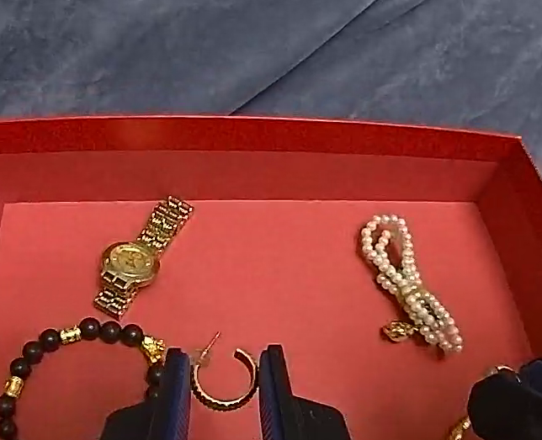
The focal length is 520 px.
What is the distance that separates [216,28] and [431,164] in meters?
0.431

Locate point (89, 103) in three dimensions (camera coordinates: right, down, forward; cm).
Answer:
(-22.2, -14.5, 60.7)

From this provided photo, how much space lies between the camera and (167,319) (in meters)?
0.194

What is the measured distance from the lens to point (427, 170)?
237mm

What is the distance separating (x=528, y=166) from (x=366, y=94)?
488mm

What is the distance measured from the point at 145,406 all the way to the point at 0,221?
14.4 centimetres

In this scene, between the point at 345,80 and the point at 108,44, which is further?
the point at 345,80

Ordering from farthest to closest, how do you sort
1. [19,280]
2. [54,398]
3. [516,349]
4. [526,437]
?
[516,349] > [19,280] > [54,398] > [526,437]

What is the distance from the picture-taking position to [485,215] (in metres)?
0.254

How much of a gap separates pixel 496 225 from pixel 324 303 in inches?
4.03

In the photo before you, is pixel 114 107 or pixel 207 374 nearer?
pixel 207 374

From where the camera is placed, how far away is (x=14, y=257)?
0.635 feet

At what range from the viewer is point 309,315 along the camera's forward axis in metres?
0.207

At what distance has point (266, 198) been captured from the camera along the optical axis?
23.4cm

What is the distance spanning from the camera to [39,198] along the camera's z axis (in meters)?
0.208

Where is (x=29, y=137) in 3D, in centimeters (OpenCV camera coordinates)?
(-9.2, -3.2, 18.3)

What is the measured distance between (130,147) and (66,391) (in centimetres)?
9.6

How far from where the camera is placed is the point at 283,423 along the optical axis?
92 mm

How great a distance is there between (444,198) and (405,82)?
47.7 centimetres

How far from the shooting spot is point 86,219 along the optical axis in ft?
0.693

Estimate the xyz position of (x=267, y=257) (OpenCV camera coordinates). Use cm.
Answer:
(-0.2, 1.6, 21.9)

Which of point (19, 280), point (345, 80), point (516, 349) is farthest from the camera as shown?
point (345, 80)

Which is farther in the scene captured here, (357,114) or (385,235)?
(357,114)
